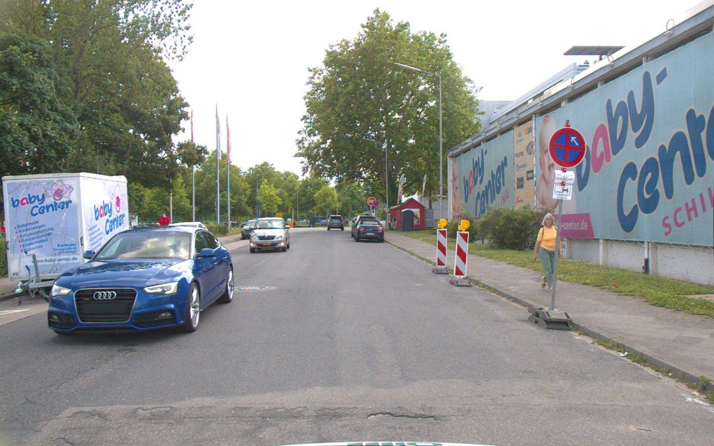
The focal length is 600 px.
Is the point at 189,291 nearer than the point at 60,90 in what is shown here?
Yes

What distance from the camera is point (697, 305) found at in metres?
9.83

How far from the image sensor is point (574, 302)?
1059 cm

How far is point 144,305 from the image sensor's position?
7.77 metres

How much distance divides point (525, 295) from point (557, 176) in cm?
1909

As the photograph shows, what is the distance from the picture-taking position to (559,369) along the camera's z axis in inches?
244

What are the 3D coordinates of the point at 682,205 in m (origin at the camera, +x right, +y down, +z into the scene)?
(10.09, -0.43, 18.92)

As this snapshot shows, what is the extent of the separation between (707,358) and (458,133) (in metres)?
54.7

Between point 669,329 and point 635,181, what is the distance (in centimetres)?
1506

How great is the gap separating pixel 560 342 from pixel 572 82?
21.6 meters

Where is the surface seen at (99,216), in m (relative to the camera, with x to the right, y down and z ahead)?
(-5.92, -0.05, 13.49)

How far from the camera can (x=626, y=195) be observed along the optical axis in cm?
2244

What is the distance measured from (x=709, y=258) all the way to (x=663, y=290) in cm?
845

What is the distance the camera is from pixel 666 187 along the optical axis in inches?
778

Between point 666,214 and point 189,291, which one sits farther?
point 666,214

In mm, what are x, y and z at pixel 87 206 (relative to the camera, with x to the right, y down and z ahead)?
(-5873, -255, 12817)

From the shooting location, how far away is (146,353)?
7103mm

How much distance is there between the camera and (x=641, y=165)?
21.3m

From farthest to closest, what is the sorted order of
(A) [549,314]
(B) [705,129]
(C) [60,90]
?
(C) [60,90], (B) [705,129], (A) [549,314]

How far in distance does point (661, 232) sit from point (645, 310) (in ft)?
39.1

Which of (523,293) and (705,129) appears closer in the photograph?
(523,293)

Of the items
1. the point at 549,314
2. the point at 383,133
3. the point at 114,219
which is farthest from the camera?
the point at 383,133

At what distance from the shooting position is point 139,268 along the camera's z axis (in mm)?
8052
